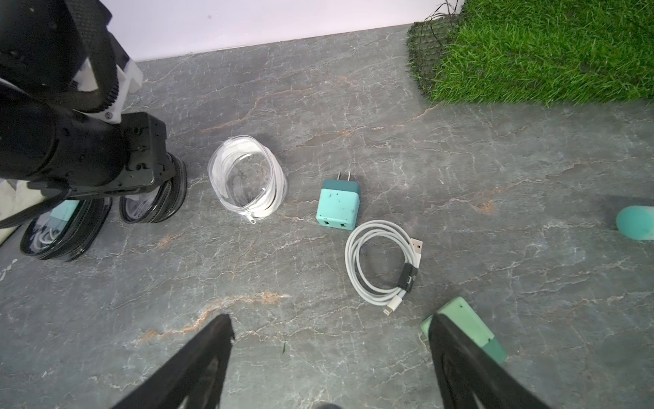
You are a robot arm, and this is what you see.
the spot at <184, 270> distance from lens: 28 cm
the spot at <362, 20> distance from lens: 40 cm
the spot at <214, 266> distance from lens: 27 cm
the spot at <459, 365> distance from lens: 7 cm
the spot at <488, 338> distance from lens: 17 cm
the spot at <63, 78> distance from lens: 13 cm
